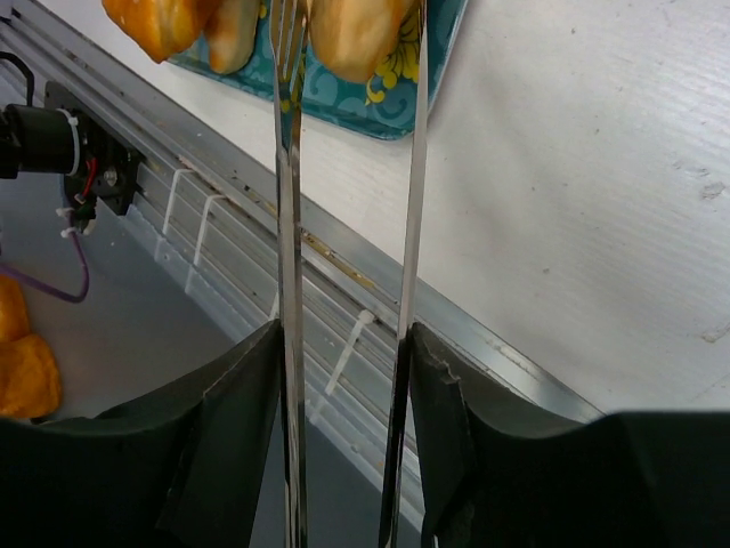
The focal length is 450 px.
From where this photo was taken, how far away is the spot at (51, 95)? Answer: I'd say 49.7 cm.
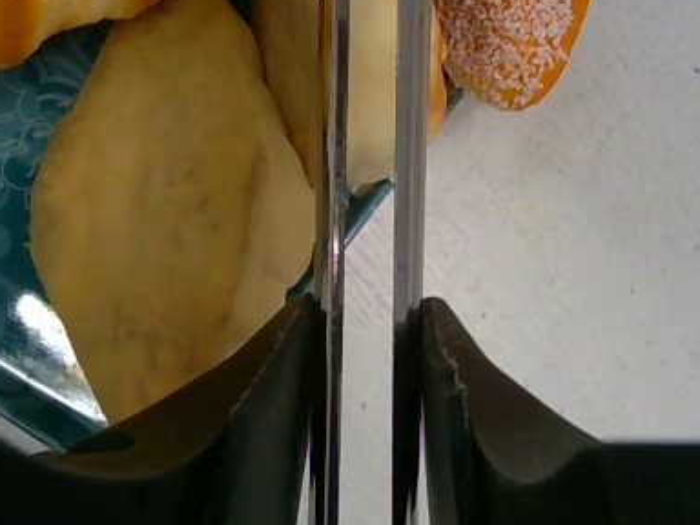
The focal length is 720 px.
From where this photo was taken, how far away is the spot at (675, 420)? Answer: I'd say 30.4 cm.
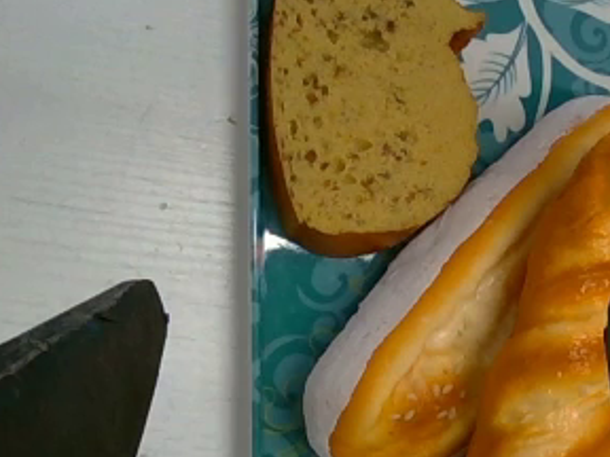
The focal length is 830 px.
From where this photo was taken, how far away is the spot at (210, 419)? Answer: I'd say 32.3 cm.
